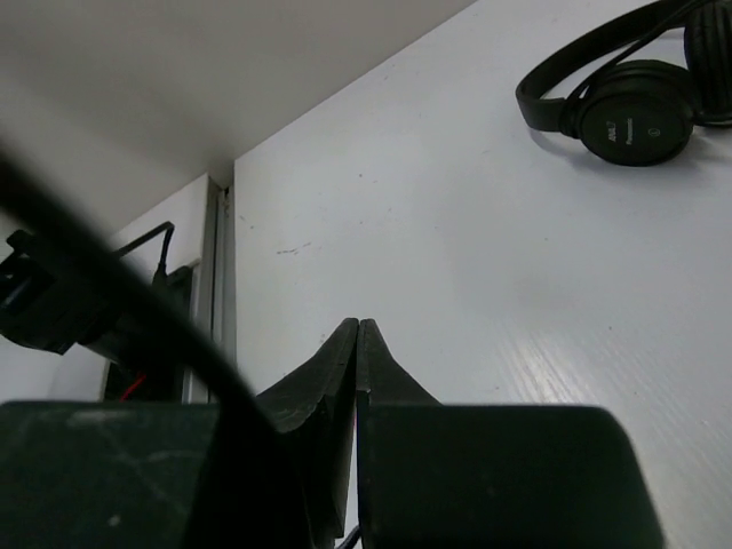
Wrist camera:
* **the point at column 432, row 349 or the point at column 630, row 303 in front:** the point at column 630, row 303
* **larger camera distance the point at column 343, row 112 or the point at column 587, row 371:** the point at column 343, row 112
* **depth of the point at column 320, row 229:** 0.44 meters
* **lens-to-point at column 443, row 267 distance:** 0.33 meters
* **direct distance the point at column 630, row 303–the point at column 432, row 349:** 0.12 meters
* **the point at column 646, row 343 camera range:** 0.23 meters
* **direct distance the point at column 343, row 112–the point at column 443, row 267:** 0.32 meters
